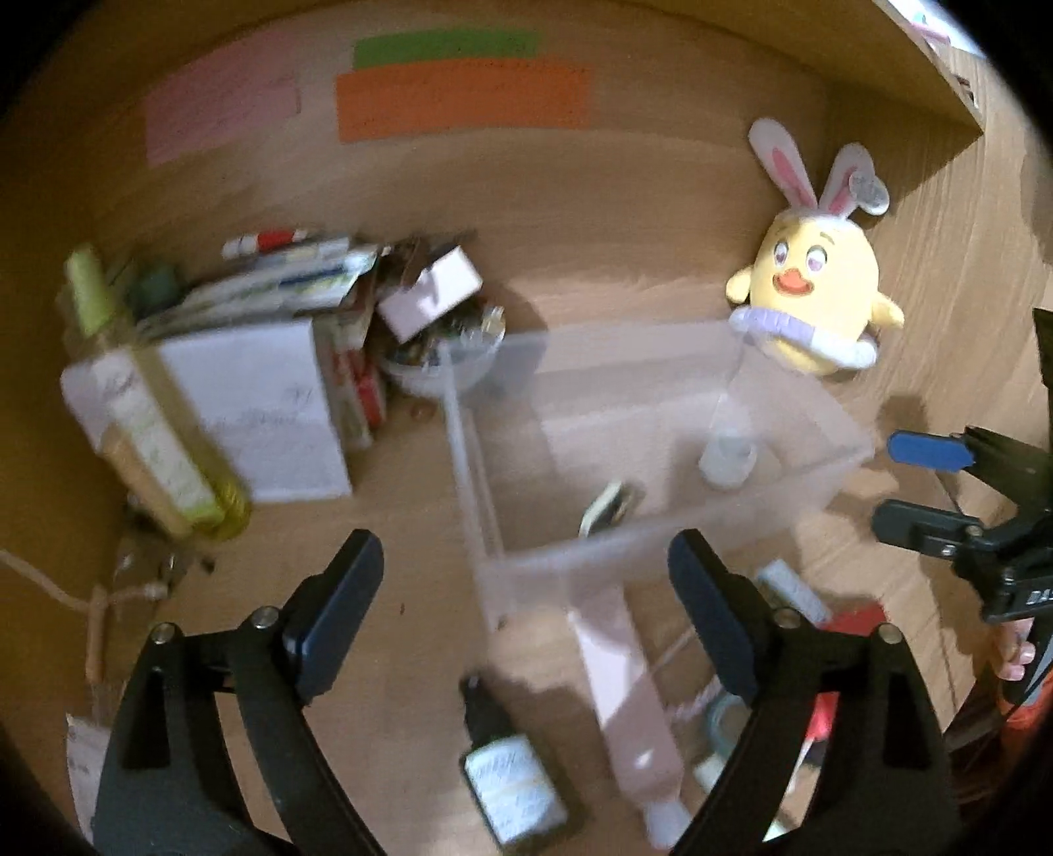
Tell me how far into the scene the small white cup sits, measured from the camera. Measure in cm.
25.3 centimeters
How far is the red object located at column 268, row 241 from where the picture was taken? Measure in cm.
24.9 centimeters
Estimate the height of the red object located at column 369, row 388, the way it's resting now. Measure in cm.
5.4 centimeters
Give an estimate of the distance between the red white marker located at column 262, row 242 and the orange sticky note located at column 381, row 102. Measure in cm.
14.4 centimeters
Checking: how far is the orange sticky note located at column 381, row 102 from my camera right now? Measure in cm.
21.9 centimeters
